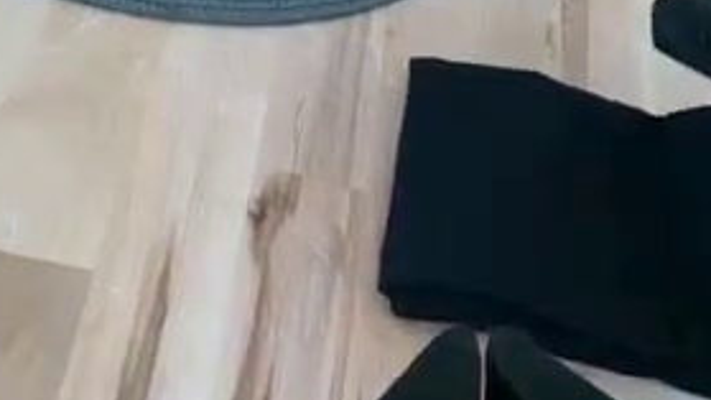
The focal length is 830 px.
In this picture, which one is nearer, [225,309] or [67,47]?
[225,309]

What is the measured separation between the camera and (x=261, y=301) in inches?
11.22

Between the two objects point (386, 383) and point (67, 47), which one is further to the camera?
point (67, 47)

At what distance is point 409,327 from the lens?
0.970 feet

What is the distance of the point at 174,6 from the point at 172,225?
3.94 inches

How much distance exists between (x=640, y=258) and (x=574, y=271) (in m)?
0.034

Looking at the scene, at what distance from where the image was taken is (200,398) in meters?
0.262

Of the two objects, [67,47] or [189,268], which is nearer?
[189,268]

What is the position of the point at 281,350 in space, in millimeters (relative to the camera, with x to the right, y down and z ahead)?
(-24, 50, 278)

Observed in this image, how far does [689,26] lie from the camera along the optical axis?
246mm

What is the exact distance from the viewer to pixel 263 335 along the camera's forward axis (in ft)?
0.914

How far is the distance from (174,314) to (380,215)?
3.46 inches

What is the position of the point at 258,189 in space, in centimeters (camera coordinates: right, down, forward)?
(-3.5, -0.3, 30.8)

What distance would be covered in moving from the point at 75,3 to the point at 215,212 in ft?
0.338

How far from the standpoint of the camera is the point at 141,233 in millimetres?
286

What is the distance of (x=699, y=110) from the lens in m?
0.368

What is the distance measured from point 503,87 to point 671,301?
0.377ft

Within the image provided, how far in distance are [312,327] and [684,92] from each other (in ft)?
0.776

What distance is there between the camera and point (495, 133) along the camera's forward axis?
348 millimetres

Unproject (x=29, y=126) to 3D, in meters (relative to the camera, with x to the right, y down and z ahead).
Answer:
(-0.113, -0.025, 0.295)

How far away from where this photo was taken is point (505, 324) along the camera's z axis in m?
0.309
